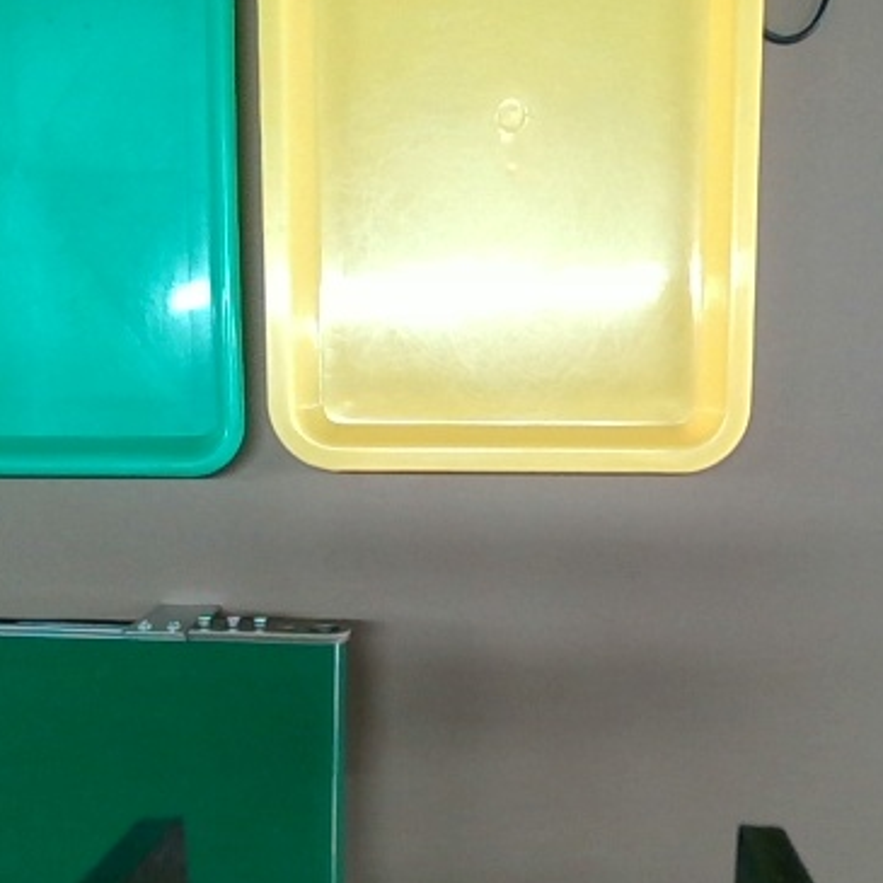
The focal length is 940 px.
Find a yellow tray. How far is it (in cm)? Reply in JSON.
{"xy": [511, 110], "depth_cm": 51.8}
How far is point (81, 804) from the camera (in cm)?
48.6
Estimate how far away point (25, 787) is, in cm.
48.4
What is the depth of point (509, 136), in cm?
51.9
